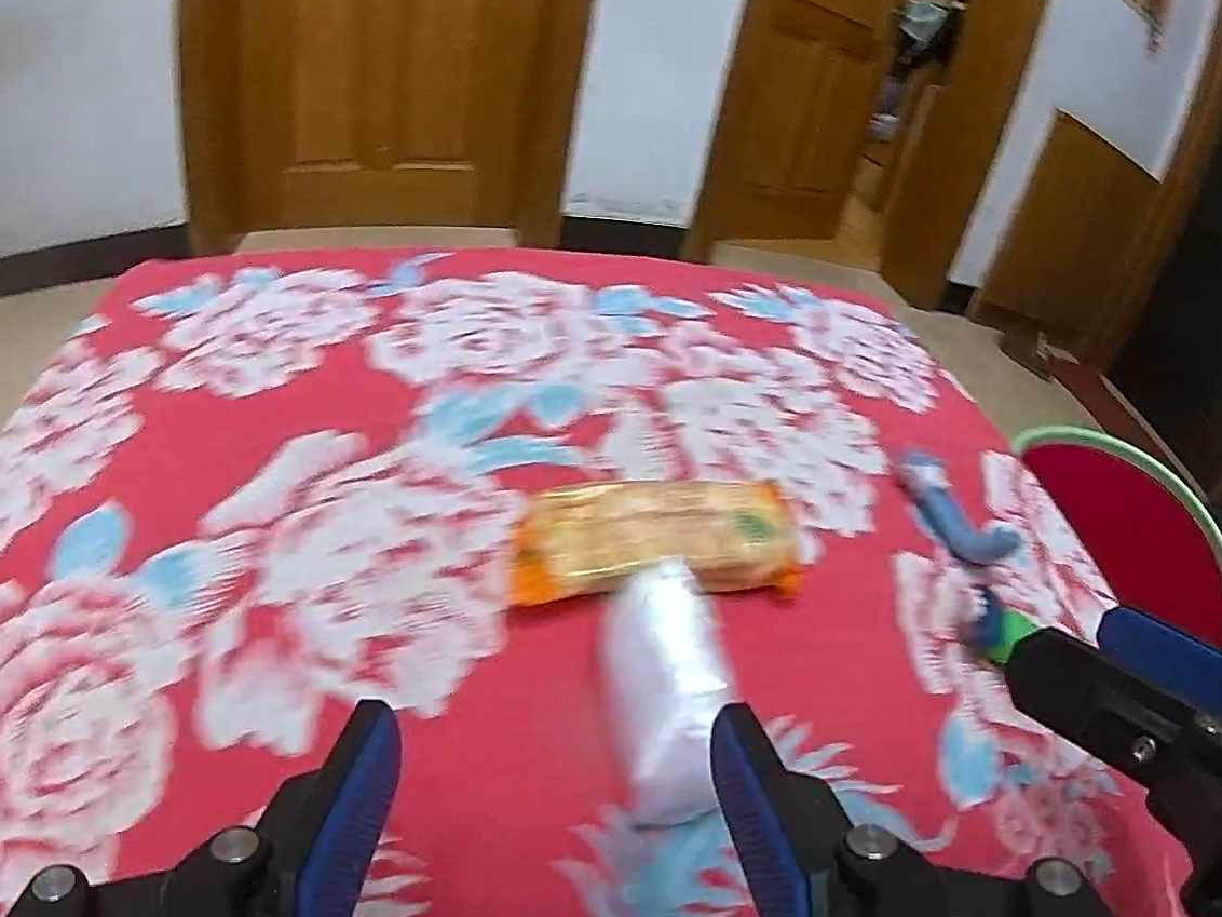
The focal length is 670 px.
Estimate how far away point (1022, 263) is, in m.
1.786
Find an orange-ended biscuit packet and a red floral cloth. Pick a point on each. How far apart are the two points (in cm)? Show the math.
Orange-ended biscuit packet: at (585, 538), depth ≈ 20.8 cm
Red floral cloth: at (244, 514), depth ≈ 22.0 cm
Difference across the image ≈ 12.2 cm
Depth difference = 22.0 - 20.8 = 1.2 cm
Distance = √(difference across the image² + depth difference²) = √(12.2² + 1.2²) = 12.3 cm
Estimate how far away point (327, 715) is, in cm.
17.4
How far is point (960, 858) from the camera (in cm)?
16.4
